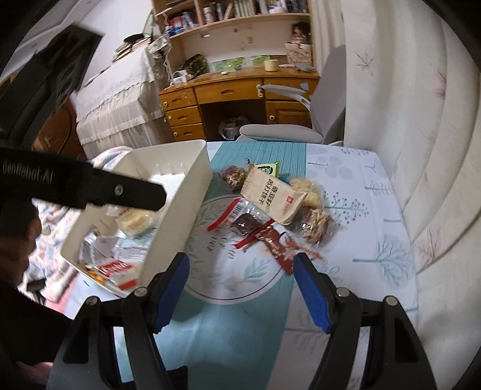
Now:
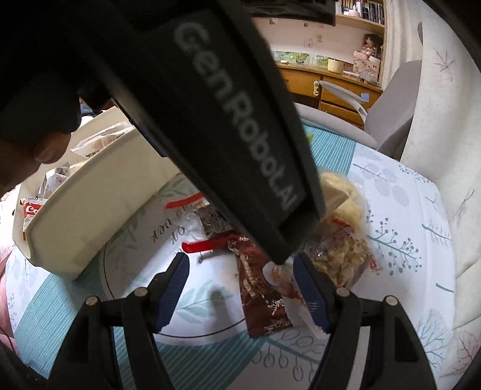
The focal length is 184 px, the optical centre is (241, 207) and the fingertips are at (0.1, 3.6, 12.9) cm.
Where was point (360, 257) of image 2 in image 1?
[323, 219]
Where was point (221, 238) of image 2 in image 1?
[251, 234]
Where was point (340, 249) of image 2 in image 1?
[311, 220]
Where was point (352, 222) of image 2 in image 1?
[314, 204]
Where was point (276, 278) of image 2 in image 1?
[287, 243]
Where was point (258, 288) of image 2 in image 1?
[281, 250]
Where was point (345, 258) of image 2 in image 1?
[316, 222]
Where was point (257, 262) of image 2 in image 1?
[275, 238]
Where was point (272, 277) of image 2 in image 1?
[285, 243]
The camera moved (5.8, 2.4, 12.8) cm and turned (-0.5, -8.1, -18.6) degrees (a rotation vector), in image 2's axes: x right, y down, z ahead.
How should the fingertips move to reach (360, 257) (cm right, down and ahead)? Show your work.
Match in image 1: (323, 219)
Lens distortion: too large to triangulate
Estimated depth ≈ 11.3 cm
Right of the camera ≈ 8.9 cm
Down from the camera ≈ 3.8 cm
Offset = (right, down, depth) - fingertips = (8.9, 3.8, 11.3) - (0.1, 3.6, 12.9) = (8.8, 0.2, -1.6) cm
Between the fingers? no
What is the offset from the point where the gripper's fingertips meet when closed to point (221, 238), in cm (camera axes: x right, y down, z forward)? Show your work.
Match in image 1: (251, 234)
Lens distortion: small
With the camera's turn undone = (251, 234) rotated by (0.5, 8.1, 18.6) degrees = (268, 239)
Disparity in x = 268 - 221 = 47 px
Pixels from centre = 268 - 241 = 27 px
Depth = (focal length * move right - pixels from centre * move ahead) / disparity = (184 * 5.8 - 27 * 12.8) / 47 = (1067.2 - 345.6) / 47 = 721.6 / 47 = 15.4 cm
Right of the camera = (x - centre x) * depth / focal length = (221 - 241) * 15.4 / 184 = -1.7 cm
Down from the camera = (y - centre y) * depth / focal length = (238 - 207) * 15.4 / 184 = 2.6 cm
Offset = (right, down, depth) - fingertips = (-1.7, 2.6, 15.4) - (0.1, 3.6, 12.9) = (-1.8, -1.0, 2.5) cm
Between the fingers? no
